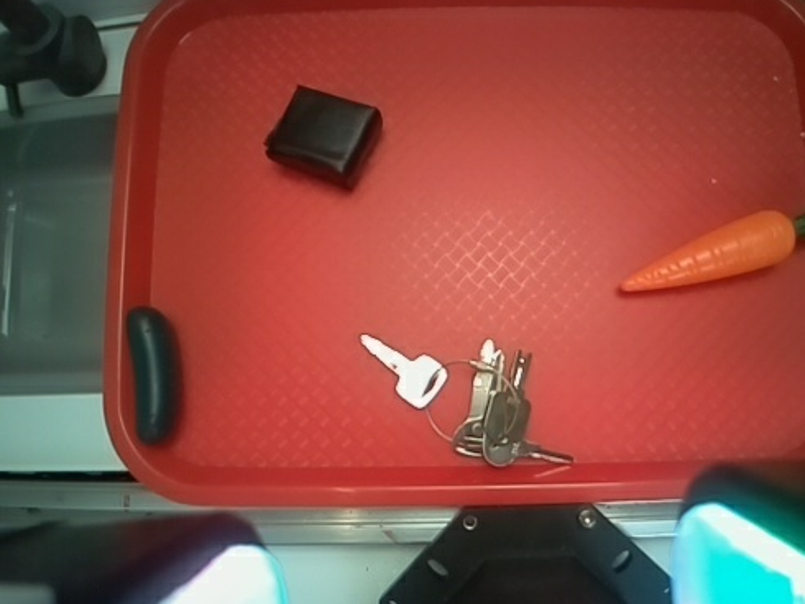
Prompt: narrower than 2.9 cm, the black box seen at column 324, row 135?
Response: no

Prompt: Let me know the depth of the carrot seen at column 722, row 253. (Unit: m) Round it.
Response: 0.28 m

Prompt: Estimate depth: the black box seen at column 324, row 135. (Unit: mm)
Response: 284 mm

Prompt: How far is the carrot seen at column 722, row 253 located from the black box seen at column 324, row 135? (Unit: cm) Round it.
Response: 22 cm

